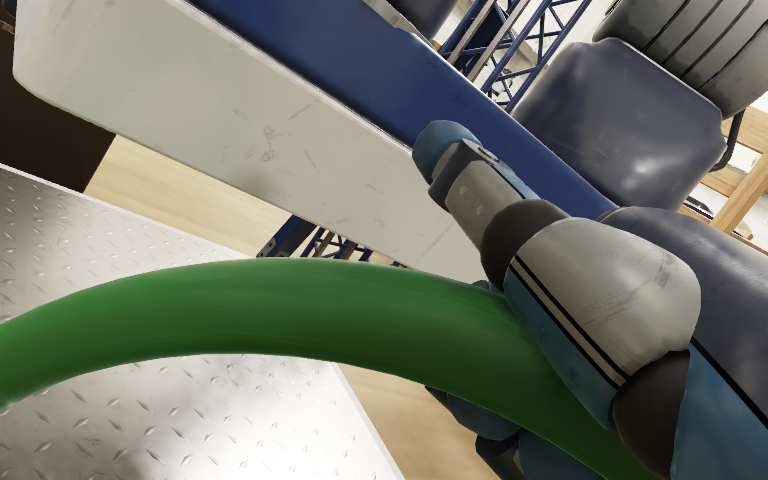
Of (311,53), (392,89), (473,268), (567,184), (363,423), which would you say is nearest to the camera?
(311,53)

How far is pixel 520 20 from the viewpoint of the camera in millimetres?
4654

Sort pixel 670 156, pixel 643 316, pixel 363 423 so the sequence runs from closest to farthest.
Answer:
1. pixel 643 316
2. pixel 670 156
3. pixel 363 423

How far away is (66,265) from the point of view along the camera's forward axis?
2.021ft

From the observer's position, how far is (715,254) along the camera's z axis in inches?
3.35

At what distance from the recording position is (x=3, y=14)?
780mm

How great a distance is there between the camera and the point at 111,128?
7.04 inches

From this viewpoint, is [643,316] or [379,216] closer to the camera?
[643,316]

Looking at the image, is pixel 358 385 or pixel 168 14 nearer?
pixel 168 14

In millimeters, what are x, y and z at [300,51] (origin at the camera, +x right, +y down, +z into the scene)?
(-31, -70, 214)

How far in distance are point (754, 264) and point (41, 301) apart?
1.956ft

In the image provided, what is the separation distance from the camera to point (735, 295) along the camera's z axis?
2.90 inches

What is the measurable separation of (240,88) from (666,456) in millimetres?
164

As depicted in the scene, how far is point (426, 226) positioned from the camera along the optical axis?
261mm

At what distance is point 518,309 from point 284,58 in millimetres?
153

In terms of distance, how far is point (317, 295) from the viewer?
101 millimetres

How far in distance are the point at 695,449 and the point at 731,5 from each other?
0.394m

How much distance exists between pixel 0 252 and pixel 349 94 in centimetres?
49.9

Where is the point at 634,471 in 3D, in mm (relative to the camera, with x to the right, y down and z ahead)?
(38, 35, 88)

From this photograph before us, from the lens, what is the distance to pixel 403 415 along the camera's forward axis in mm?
1231

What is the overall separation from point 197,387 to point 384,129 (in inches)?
16.59

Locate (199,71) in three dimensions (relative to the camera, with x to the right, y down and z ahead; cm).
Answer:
(-5.8, -5.3, 18.2)

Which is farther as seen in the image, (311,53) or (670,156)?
(670,156)
